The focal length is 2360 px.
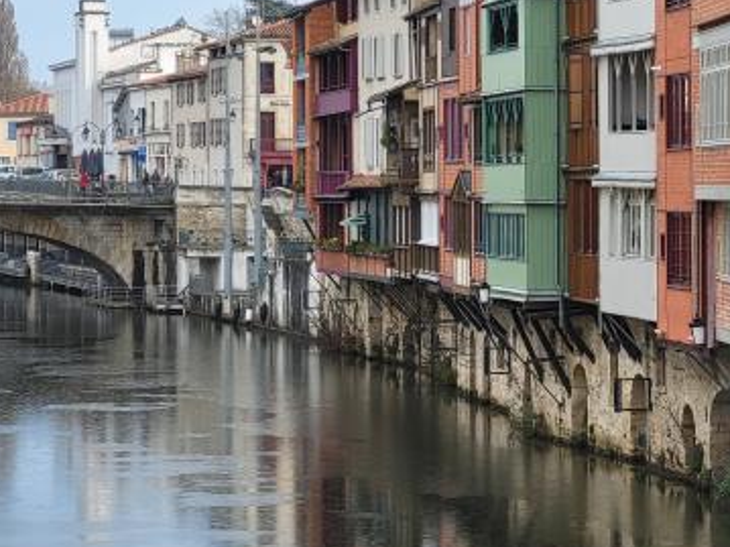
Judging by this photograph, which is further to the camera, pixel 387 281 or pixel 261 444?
pixel 387 281

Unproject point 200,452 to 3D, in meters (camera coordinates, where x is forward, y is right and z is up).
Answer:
(56.31, -3.91, -4.24)

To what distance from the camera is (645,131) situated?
45.5 metres

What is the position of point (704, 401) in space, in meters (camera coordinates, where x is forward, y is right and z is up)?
(43.40, 6.25, -2.36)

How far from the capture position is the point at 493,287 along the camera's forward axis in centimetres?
5498

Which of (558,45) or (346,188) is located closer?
(558,45)

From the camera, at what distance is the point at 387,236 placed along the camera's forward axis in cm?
7406

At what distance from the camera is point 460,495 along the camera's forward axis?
155 feet

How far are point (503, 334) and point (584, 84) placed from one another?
852 cm

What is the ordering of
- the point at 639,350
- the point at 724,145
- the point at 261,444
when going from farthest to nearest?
the point at 261,444
the point at 639,350
the point at 724,145

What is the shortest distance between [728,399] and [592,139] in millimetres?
9109

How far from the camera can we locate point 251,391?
70284 mm

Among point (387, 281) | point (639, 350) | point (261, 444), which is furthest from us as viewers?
point (387, 281)

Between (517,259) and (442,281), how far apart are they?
9.57 metres

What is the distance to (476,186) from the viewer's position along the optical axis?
57.8m

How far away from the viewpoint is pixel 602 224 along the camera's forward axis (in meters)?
48.2

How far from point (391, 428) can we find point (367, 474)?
26.4ft

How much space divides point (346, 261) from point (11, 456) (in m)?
23.4

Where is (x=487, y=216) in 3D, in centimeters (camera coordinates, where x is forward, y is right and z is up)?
(5565, 288, 134)

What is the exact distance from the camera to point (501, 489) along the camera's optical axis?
4732 centimetres

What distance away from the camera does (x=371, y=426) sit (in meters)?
59.7

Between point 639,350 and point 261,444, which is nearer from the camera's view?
point 639,350

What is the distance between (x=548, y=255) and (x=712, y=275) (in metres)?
11.0
